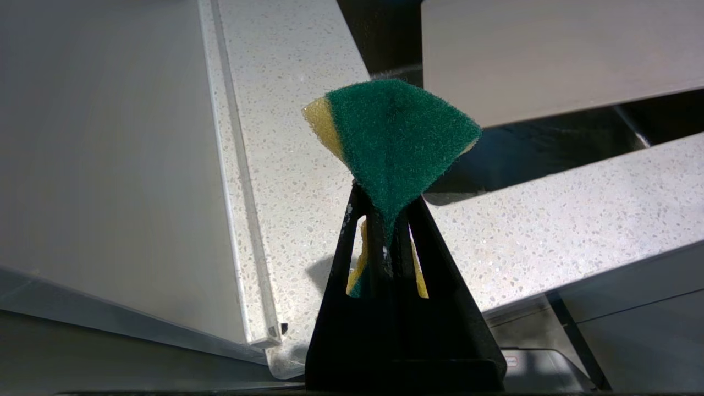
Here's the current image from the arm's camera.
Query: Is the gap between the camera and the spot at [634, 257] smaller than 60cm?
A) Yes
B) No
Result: A
